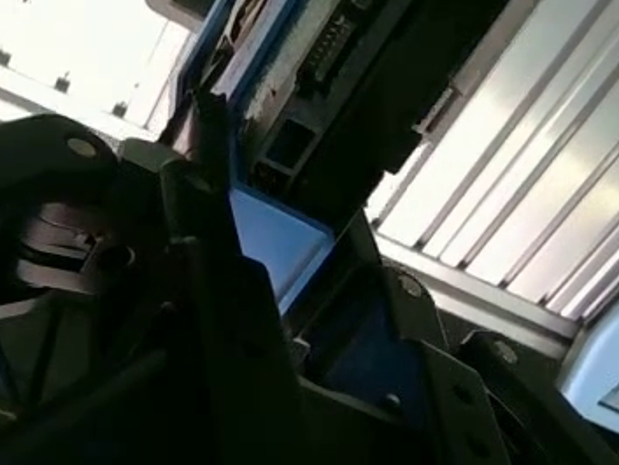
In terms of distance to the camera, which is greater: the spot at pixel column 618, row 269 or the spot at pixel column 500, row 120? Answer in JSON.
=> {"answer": "spot at pixel column 618, row 269"}
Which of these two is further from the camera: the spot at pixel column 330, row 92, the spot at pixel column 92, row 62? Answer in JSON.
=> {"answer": "spot at pixel column 92, row 62"}
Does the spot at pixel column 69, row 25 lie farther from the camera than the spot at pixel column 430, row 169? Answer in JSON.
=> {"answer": false}
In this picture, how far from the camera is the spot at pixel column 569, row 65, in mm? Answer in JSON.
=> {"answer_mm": 469}
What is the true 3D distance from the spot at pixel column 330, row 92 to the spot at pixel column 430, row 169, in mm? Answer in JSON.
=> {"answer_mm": 391}
